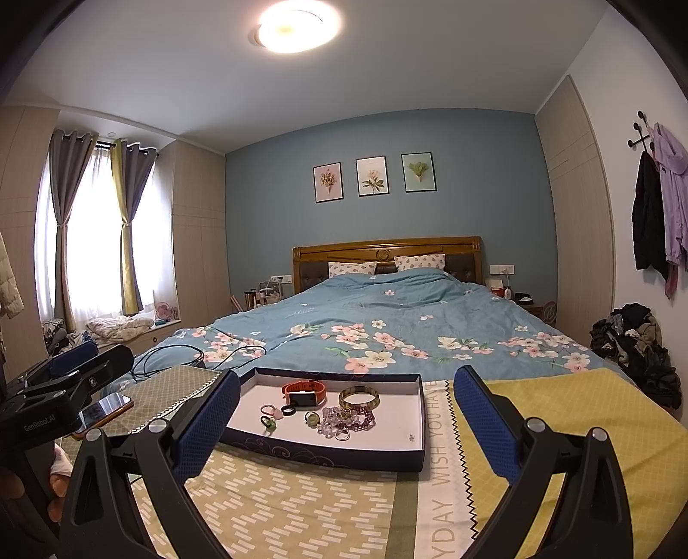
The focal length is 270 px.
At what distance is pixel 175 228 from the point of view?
2.199 metres

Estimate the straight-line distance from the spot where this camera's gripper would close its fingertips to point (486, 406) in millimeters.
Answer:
70

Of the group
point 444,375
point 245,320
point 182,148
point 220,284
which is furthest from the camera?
point 220,284

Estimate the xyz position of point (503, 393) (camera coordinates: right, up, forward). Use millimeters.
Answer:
(249, -151, 343)

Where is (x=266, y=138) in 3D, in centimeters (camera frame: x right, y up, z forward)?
(-93.9, 189.8, 263.6)

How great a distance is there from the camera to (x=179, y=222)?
225.4 cm

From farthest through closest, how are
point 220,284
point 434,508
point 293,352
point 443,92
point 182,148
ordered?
point 220,284
point 182,148
point 443,92
point 293,352
point 434,508

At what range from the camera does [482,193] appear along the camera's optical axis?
7.014 ft

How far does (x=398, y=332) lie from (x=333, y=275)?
1471 mm

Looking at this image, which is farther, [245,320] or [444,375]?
[245,320]

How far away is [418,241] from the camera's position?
231.8 centimetres

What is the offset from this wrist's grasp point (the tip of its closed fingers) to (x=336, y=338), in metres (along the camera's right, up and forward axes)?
(-0.030, -0.094, 0.725)

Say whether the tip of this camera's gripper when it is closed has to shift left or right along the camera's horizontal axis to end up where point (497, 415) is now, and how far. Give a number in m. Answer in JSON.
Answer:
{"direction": "right", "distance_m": 0.049}

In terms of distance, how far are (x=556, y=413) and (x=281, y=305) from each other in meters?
1.635

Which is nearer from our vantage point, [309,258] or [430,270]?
[430,270]

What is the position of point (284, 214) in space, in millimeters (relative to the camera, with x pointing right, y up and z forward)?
(-665, 908, 2721)

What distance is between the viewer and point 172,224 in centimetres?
215.7

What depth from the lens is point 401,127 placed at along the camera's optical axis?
2.240 metres

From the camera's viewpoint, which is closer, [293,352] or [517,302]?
[293,352]

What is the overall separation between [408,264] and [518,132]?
1924mm

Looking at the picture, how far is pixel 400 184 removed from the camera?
7.701 ft

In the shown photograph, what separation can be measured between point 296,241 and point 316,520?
2.723 metres

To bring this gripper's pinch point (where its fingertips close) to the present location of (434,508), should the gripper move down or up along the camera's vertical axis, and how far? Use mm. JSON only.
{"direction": "down", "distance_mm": 155}

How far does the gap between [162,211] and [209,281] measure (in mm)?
969

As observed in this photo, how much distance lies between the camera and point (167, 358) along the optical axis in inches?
32.32

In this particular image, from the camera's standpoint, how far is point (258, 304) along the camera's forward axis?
263.7 centimetres

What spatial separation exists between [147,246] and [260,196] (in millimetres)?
1415
